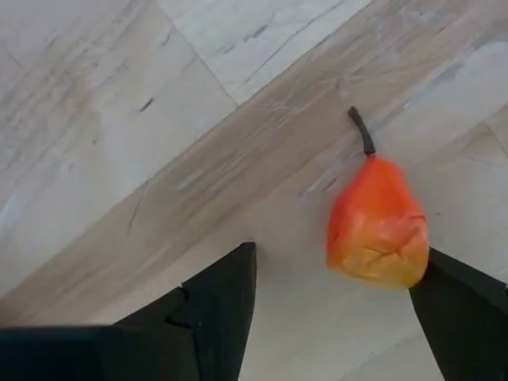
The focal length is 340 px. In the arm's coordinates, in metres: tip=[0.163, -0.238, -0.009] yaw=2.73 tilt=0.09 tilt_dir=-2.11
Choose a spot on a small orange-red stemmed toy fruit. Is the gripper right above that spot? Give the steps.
Small orange-red stemmed toy fruit: at (376, 245)
Going straight down, the gripper lands at: (329, 253)
Gap right in the picture ≈ 0.010 m
Gap up in the picture ≈ 0.011 m
Picture right, in the arm's axes = (cos(yaw), sin(yaw)) = (cos(2.73), sin(2.73)) = (-0.916, 0.400)
Picture up, in the arm's axes = (-sin(yaw), cos(yaw)) = (-0.400, -0.916)
Move = gap right · picture right + gap up · picture up = 0.010 · (-0.916, 0.400) + 0.011 · (-0.400, -0.916) = (-0.014, -0.006) m
New position = tip + move = (0.163, -0.238) + (-0.014, -0.006) = (0.149, -0.244) m
Distance to move = √((-0.014)² + (-0.006)²) = 0.015 m
Lined up (within 0.02 m)? 0.015 < 0.02, so yes
